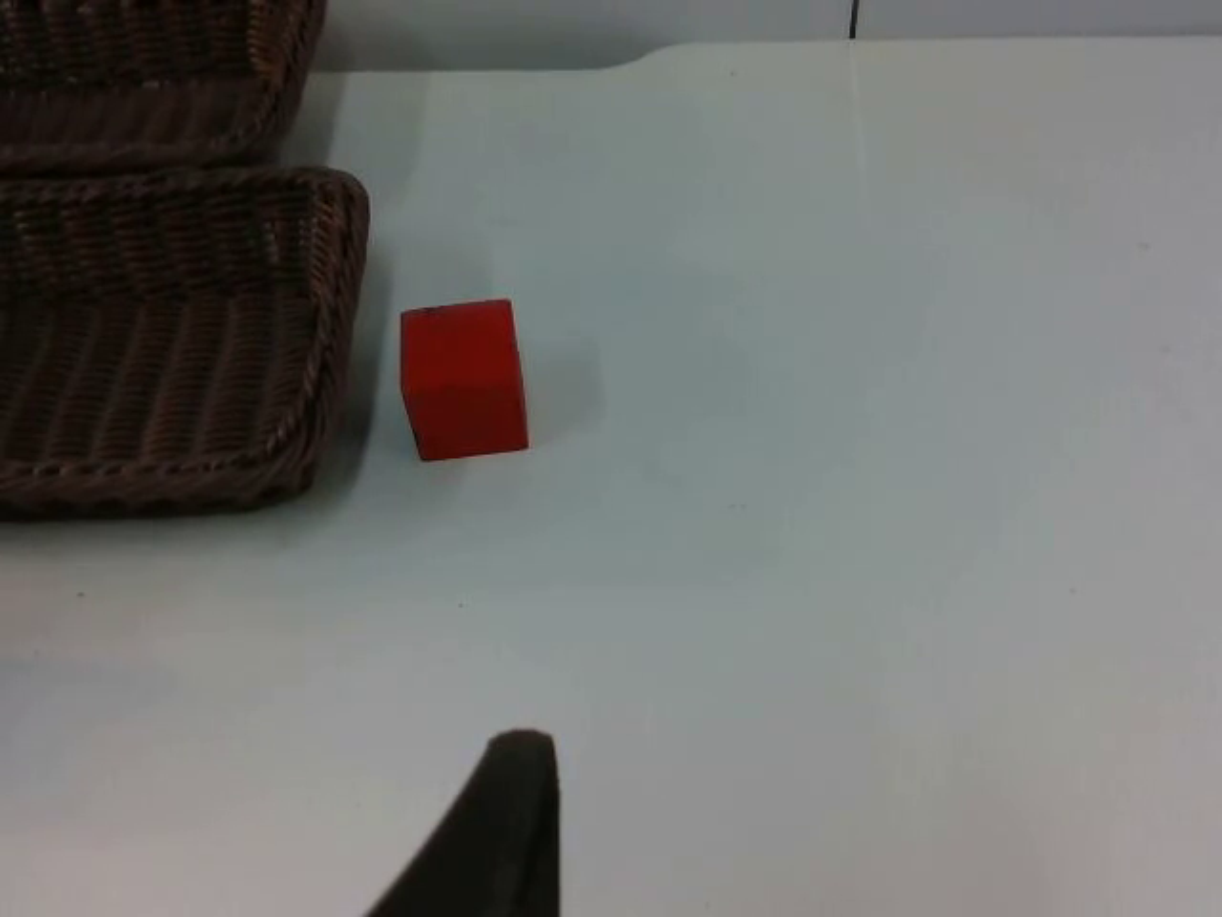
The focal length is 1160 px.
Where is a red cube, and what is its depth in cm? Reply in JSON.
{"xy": [461, 367], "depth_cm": 48.4}
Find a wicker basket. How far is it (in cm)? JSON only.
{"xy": [180, 304], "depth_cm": 57.5}
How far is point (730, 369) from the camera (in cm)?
54.4
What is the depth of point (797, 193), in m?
0.62
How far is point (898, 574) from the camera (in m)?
0.47
